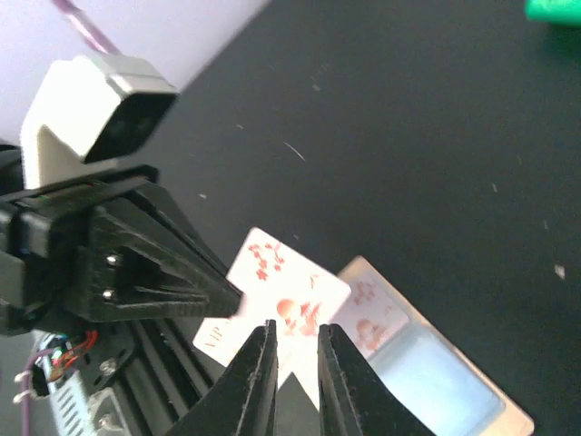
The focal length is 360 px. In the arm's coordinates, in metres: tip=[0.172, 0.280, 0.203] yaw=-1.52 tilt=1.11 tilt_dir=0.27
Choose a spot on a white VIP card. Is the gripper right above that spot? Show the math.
White VIP card: at (287, 290)
Spot straight below the gripper: (409, 415)
Error right in the image ≈ -0.029 m
Error up in the image ≈ 0.043 m
Image right, in the arm's axes = (cos(yaw), sin(yaw)) = (cos(-1.52), sin(-1.52)) = (0.051, -0.999)
Image up, in the arm's axes = (-sin(yaw), cos(yaw)) = (0.999, 0.051)
Move = error right × image right + error up × image up = -0.029 × (0.051, -0.999) + 0.043 × (0.999, 0.051) = (0.041, 0.031) m
New position = tip + move = (0.172, 0.280) + (0.041, 0.031) = (0.213, 0.311) m
Distance to move = √(0.041² + 0.031²) = 0.051 m
Lined up (within 0.02 m)? 0.051 ≥ 0.02, so no
